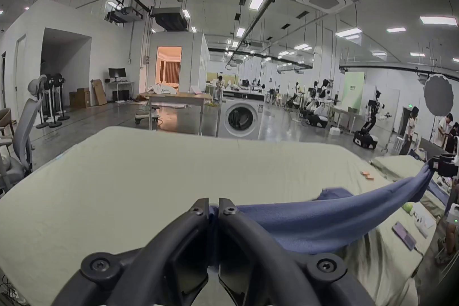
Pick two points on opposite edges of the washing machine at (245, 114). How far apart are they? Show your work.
Physical span ≈ 58.5 cm
Opposite edges: (220, 113), (262, 116)
Span in pixels = √((262 - 220)² + (116 - 113)²) = 42 px
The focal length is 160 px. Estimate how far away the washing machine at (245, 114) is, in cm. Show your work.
Depth = focal length · physical span / span in pixels = 160 · 58.5 / 42 = 222.9 cm
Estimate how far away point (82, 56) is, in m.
3.707
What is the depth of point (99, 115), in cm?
336.4
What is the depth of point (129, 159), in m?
0.692
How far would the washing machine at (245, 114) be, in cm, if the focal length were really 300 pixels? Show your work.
Depth = focal length · physical span / span in pixels = 300 · 58.5 / 42 = 417.9 cm
